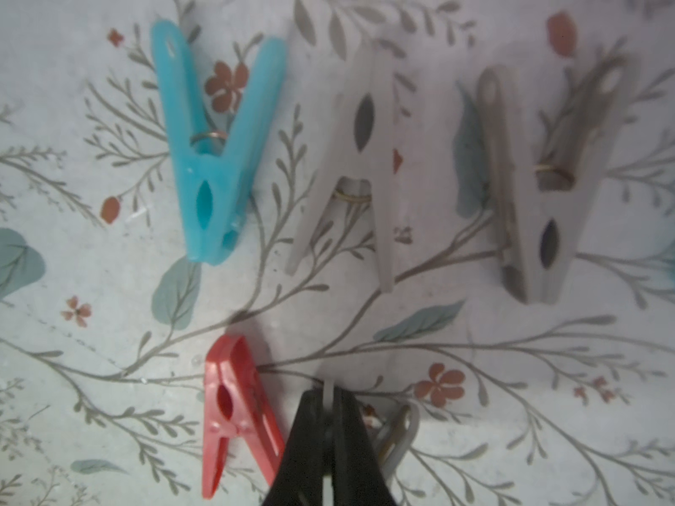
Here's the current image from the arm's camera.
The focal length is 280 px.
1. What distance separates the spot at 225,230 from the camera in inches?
2.9 in
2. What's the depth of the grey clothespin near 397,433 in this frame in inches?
3.9 in
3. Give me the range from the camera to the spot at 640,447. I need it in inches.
3.9 in
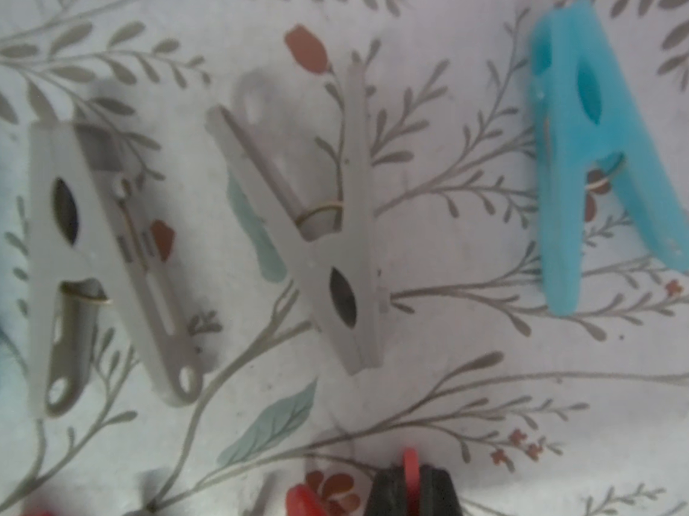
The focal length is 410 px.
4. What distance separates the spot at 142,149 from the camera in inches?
3.7 in
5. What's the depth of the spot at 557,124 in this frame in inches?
2.8 in
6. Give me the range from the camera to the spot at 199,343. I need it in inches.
3.9 in
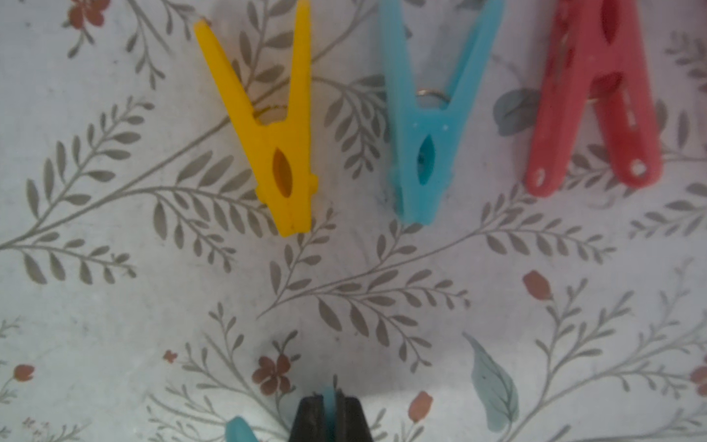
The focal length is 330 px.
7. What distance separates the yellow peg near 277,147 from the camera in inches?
3.3 in
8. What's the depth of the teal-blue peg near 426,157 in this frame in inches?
3.5 in
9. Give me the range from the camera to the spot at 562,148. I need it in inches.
3.5 in
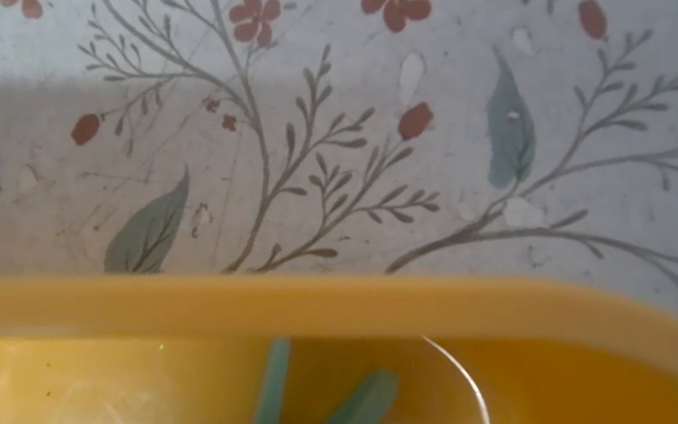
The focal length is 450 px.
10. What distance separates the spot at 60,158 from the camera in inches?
4.1 in
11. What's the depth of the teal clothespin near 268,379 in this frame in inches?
4.3 in
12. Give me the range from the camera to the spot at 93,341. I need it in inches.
4.0 in
